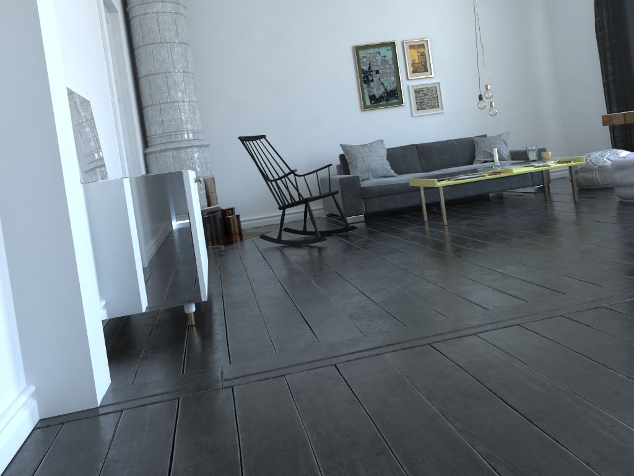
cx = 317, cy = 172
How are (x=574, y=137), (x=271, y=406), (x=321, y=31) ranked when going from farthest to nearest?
(x=574, y=137) → (x=321, y=31) → (x=271, y=406)

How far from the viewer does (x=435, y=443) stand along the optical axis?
1270mm

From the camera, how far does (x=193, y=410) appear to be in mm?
1635

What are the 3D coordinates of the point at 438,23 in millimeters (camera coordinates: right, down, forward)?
(1550, -1915, 6980)

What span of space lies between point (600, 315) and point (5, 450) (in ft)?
6.32

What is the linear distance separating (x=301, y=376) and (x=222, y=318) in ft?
3.12

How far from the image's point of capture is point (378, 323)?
2.21 metres

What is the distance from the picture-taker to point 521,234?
12.0 feet

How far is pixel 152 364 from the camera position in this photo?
2.11 m

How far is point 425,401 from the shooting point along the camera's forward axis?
1.48 m

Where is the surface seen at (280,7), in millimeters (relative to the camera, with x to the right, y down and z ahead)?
(-445, -2001, 6586)

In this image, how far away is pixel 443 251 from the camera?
3472 mm

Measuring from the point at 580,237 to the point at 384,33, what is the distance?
4.19 metres

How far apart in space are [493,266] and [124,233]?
1871 mm

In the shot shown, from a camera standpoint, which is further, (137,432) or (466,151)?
(466,151)

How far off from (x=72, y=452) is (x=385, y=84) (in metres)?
5.87

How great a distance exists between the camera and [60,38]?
2834mm

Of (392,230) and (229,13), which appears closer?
(392,230)

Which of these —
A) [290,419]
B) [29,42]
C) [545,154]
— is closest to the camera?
[290,419]

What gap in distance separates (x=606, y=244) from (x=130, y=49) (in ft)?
16.5

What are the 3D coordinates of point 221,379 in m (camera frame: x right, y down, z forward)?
(-0.32, 0.71, 1.86)

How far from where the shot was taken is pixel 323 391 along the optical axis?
164 cm

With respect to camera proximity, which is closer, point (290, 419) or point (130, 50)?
point (290, 419)
